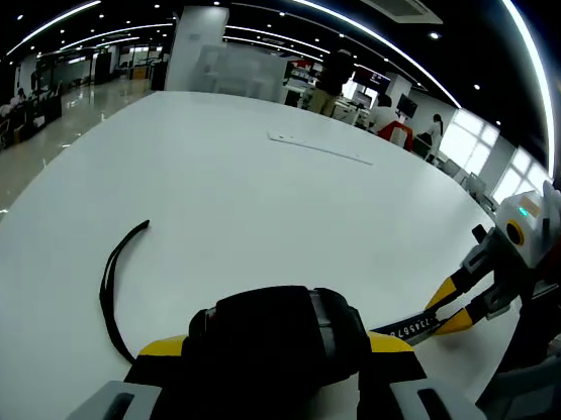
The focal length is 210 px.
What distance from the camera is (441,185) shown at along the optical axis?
622 mm

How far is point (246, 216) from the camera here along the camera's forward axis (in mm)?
230

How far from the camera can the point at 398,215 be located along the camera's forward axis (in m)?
0.324

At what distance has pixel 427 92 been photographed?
474.8 cm

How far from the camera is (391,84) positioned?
4842mm

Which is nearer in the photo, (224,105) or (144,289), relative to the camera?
(144,289)

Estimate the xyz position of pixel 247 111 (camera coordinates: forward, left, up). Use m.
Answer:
(0.589, 0.100, 0.297)

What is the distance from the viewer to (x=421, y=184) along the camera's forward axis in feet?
1.693

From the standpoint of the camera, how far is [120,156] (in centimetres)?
27.1

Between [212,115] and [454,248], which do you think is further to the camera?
[212,115]

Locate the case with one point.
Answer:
(274,325)

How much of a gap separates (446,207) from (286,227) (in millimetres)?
495

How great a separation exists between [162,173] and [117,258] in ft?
0.476

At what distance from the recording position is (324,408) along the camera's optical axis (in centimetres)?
9.6

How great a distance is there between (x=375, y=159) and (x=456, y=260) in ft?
1.162

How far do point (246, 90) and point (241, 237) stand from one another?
1098 mm

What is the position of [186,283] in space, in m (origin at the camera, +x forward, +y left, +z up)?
(0.152, 0.076, -0.057)

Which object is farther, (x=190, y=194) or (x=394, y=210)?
(x=394, y=210)
